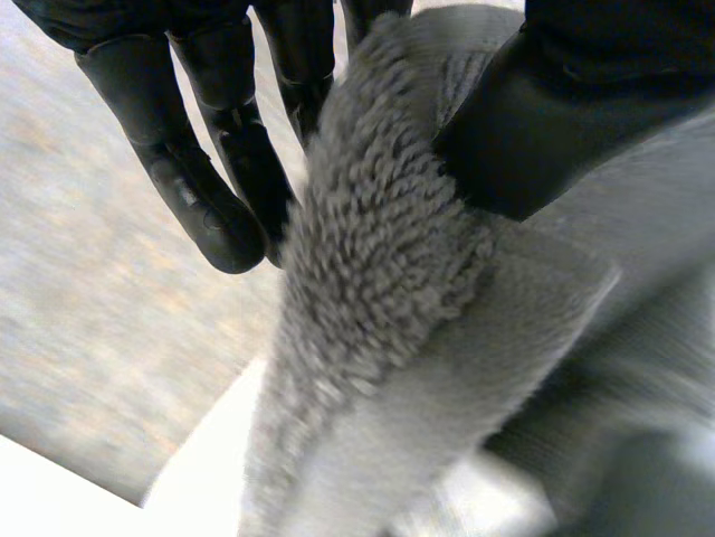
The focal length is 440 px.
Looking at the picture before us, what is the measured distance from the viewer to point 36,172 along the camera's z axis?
53.0 cm

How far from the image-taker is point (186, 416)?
0.631 metres

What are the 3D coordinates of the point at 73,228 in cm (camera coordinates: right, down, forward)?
(-36.3, -5.5, 55.2)

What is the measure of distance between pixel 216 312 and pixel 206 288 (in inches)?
1.51

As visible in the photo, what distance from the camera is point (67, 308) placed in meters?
0.563

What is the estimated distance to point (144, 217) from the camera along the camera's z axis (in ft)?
1.899

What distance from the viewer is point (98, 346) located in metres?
0.582

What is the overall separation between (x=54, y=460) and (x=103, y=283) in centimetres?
24.5

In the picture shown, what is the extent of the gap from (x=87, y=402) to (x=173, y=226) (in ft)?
0.865

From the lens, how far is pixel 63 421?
58.0 cm

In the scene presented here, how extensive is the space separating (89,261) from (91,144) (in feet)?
0.483

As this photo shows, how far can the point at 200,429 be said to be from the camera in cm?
62.6

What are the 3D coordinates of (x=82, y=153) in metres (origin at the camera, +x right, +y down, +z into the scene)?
(-0.346, -0.148, 0.544)

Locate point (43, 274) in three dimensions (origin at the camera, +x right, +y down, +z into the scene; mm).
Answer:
(-399, 3, 549)

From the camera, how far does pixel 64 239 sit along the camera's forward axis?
0.551 metres

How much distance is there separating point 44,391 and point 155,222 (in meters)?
0.263

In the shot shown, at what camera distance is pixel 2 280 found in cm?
53.5

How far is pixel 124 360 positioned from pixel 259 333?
0.184m
